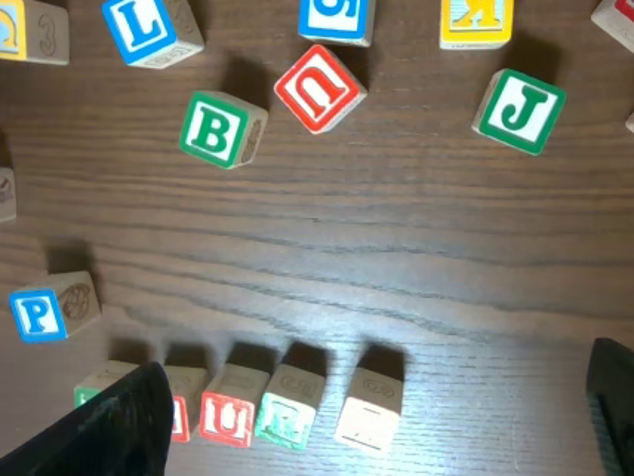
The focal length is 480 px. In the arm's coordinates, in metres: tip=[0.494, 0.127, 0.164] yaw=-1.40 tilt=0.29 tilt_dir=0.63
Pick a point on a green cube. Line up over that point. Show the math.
Green cube: pixel (522, 106)
Spot straight below the gripper: (406, 227)
Error right in the picture ≈ 0.050 m
Error up in the picture ≈ 0.062 m
Picture right, in the arm's axes = (cos(yaw), sin(yaw)) = (cos(-1.40), sin(-1.40)) = (0.170, -0.985)
Picture up, in the arm's axes = (-sin(yaw), cos(yaw)) = (0.985, 0.170)
Move = error right * picture right + error up * picture up = 0.050 * (0.170, -0.985) + 0.062 * (0.985, 0.170) = (0.070, -0.039) m
Goal = tip + move = (0.494, 0.127) + (0.070, -0.039) = (0.564, 0.088) m
Distance to move = sqrt(0.070^2 + (-0.039)^2) = 0.080 m
Lined up to begin with (within 0.02 m)? 0.080 >= 0.02, so no
